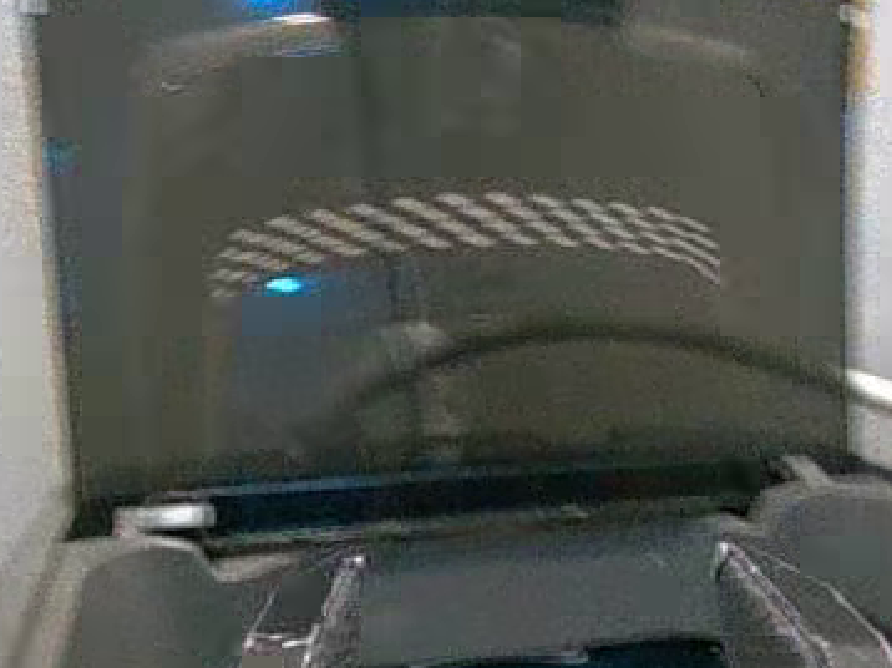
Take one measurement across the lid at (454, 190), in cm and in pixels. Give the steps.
Physical span ≈ 40.8 cm
Opposite edges: (54, 218), (842, 163)
Span in pixels = √((842 − 54)² + (218 − 163)²) = 790 px
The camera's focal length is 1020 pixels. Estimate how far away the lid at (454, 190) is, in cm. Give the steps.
Depth = focal length × physical span ÷ span in pixels = 1020 × 40.8 ÷ 790 = 52.7 cm
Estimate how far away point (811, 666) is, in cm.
8.1
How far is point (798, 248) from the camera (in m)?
0.554
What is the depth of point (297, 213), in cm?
49.5
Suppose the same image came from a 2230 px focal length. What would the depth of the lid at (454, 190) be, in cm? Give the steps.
Depth = focal length × physical span ÷ span in pixels = 2230 × 40.8 ÷ 790 = 115.2 cm
